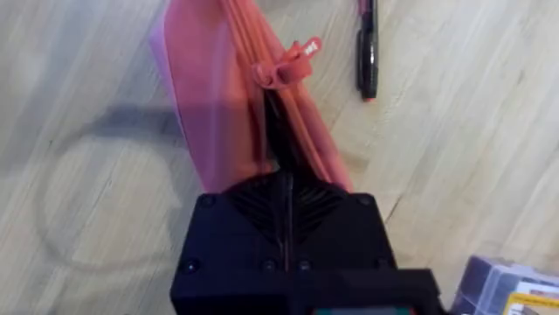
Input: For this image, determine the depth of the surface at x=434, y=167. Answer in cm. Digits only.
Output: 30
Input: I need to know which of the surface at x=64, y=294 and the surface at x=443, y=276 is farther from the camera.
Output: surface at x=443, y=276
Input: What's the depth of the surface at x=105, y=176 in this frame, in cm? Digits only.
Output: 24
Input: how far away is the surface at x=423, y=223 from the camera in this shot
Answer in cm. Digits only.
Output: 31
